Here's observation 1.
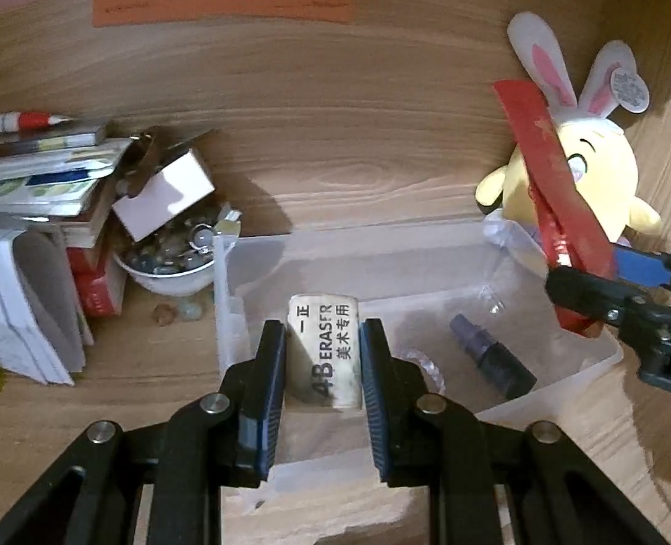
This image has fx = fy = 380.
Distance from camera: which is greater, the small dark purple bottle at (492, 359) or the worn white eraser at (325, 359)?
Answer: The small dark purple bottle is further.
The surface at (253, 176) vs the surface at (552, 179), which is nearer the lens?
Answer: That's the surface at (552, 179).
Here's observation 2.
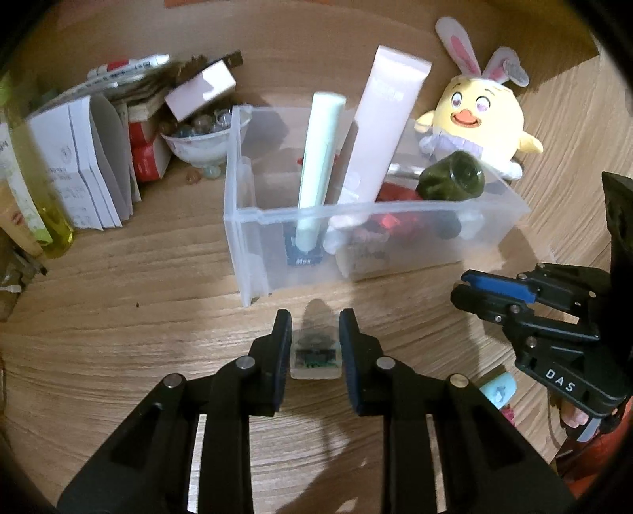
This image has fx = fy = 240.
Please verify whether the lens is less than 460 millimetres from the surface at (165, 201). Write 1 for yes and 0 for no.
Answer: 1
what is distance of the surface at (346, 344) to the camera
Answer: About 98 millimetres.
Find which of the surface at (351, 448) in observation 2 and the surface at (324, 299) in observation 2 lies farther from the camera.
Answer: That's the surface at (324, 299) in observation 2.
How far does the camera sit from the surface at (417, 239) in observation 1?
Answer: Around 297 millimetres.
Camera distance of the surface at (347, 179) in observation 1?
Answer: Maybe 372 millimetres.
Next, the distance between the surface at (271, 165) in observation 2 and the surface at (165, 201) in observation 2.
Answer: Around 120 millimetres.
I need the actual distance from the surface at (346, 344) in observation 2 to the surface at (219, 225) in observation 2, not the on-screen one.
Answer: They're about 154 millimetres apart.
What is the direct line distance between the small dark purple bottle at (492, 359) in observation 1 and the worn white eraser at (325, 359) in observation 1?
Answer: I get 196 millimetres.
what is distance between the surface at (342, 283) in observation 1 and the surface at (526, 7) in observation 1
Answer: I get 337 millimetres.
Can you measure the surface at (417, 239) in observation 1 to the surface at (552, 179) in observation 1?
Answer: 149 millimetres or so.
